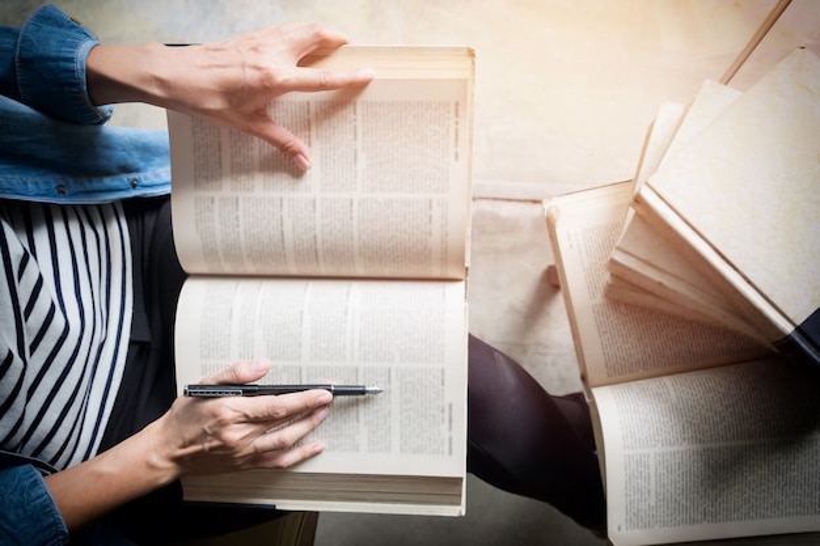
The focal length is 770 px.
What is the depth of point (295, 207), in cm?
58.5
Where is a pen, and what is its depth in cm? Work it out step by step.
Location: (274, 389)
Opposite edges: (182, 392), (379, 389)
Size in pixels = sqrt((379 - 182)^2 + (392 - 389)^2) = 197 px
Real size ≈ 14.6 cm
Distance = focal length * real size / size in pixels = 770 * 14.6 / 197 = 57.1 cm
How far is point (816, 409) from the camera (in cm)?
59.3
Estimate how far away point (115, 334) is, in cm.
60.9
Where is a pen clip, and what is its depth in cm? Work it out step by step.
Location: (211, 392)
Opposite edges: (184, 390), (241, 392)
Size in pixels = sqrt((241 - 184)^2 + (392 - 390)^2) = 57 px
Real size ≈ 4.3 cm
Distance = focal length * real size / size in pixels = 770 * 4.3 / 57 = 58.1 cm
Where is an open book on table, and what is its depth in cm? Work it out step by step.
Location: (342, 278)
Opposite edges: (338, 50), (346, 509)
Size in pixels = sqrt((346 - 338)^2 + (509 - 50)^2) = 459 px
Real size ≈ 35.1 cm
Distance = focal length * real size / size in pixels = 770 * 35.1 / 459 = 58.9 cm
